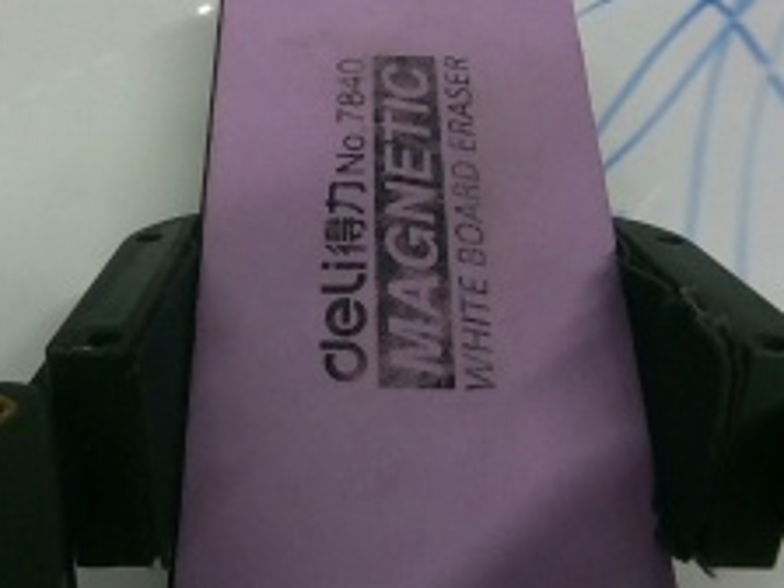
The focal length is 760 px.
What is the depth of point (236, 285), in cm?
8.4
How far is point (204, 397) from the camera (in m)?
0.079
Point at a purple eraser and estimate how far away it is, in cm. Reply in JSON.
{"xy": [418, 519], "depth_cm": 7.4}
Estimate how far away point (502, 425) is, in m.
0.078
